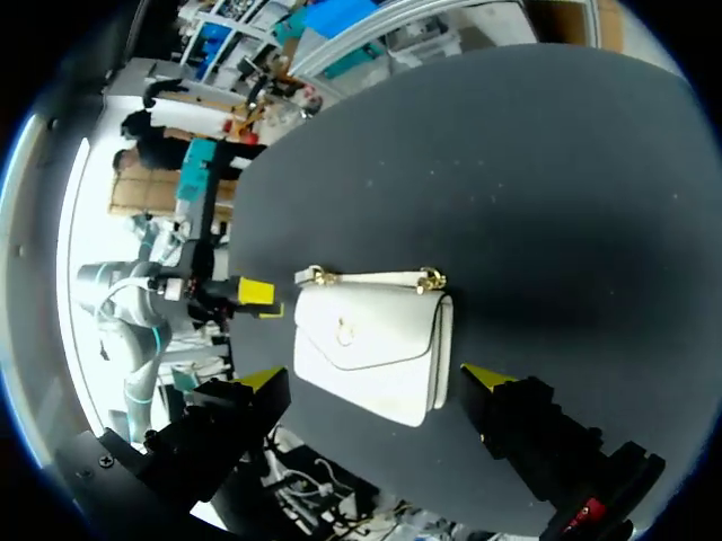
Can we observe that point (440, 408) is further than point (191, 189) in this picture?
No

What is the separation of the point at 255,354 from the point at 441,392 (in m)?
0.492

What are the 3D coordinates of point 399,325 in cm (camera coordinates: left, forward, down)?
(-2.3, 21.4, 4.1)

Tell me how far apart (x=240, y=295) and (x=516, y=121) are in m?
0.356

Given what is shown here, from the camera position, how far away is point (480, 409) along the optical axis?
8.4cm

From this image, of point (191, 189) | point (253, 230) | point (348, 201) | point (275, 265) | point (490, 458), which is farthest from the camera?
point (191, 189)

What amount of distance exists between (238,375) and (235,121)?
3375 millimetres

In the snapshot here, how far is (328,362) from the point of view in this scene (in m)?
0.270

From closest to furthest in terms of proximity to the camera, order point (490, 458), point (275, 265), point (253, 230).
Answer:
point (490, 458) < point (275, 265) < point (253, 230)

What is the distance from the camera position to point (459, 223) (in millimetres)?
232

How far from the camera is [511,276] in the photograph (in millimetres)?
200

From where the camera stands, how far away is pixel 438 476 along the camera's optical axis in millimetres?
233

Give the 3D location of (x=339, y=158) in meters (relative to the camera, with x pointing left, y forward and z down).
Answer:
(0.056, 0.345, -0.196)

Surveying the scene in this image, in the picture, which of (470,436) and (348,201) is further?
(348,201)

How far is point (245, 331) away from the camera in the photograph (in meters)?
0.573

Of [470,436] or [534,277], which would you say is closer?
[534,277]

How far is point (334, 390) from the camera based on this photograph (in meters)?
0.267

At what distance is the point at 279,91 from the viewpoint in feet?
5.657

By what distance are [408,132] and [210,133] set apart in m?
3.683

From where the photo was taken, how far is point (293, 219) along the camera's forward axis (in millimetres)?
415

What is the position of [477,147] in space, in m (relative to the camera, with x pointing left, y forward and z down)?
(-0.113, 0.213, -0.145)

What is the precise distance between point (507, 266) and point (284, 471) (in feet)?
4.689

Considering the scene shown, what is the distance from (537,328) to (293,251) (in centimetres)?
38.9
